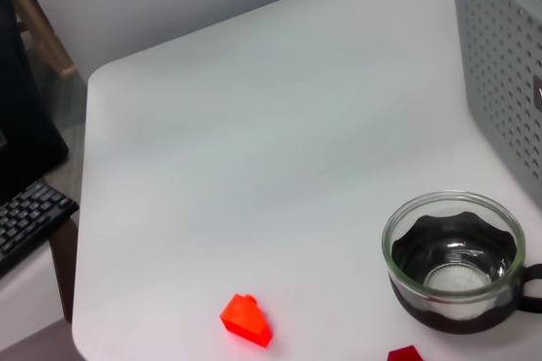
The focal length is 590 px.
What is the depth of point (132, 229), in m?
0.470
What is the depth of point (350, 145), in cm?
47.2
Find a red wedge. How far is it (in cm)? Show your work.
Pixel: (247, 320)
Edges: (229, 305), (271, 337)
Size in pixels = √((271 − 229)² + (337 − 305)²) = 53 px
Real size ≈ 3.3 cm
Distance from the camera = focal length × real size ÷ size in pixels = 590 × 3.3 ÷ 53 = 36.7 cm
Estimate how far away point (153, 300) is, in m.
0.408
